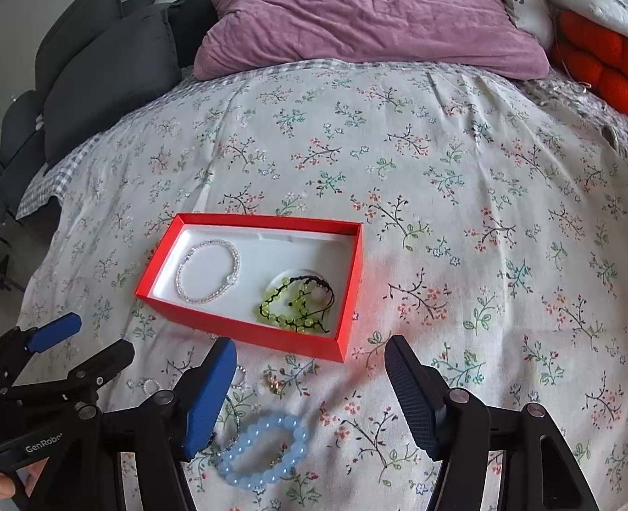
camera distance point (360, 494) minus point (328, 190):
-0.156 metres
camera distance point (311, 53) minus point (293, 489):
0.322 metres
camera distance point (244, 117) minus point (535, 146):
0.114 metres
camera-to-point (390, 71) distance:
0.389 metres
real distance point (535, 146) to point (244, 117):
0.405 metres
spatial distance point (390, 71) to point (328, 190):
0.279 metres
